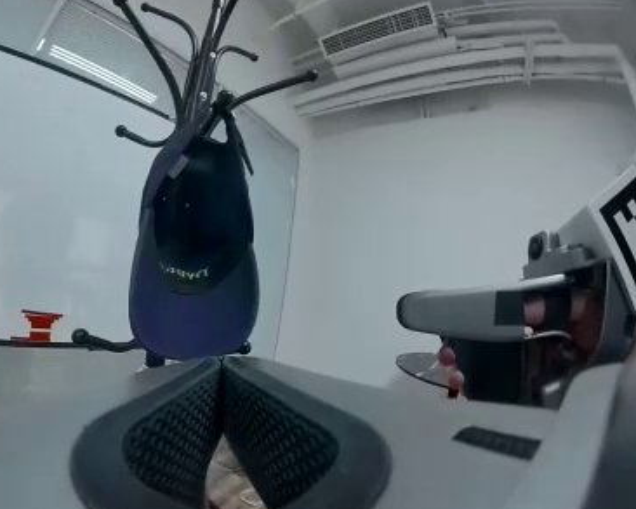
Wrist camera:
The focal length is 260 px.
Question: Where in the image do you see the cap, and how far from the camera (in feet)?
Answer: (193, 249), 1.0 ft

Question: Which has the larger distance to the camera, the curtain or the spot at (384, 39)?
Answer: I can't find the curtain in this picture.

Question: How far back from the lens is the spot at (360, 264), in feet?
Answer: Around 7.7 ft

